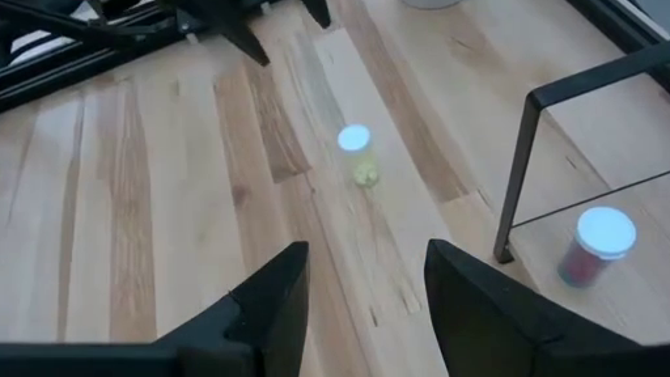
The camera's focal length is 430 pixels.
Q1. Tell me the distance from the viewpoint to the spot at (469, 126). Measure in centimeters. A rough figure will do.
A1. 40 centimeters

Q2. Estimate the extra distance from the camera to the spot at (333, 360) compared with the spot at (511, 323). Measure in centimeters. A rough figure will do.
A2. 25 centimeters

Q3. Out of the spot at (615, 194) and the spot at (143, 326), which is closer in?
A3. the spot at (615, 194)

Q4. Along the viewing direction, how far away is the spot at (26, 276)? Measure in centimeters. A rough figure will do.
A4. 42 centimeters

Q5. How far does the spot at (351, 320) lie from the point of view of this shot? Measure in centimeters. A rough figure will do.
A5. 33 centimeters

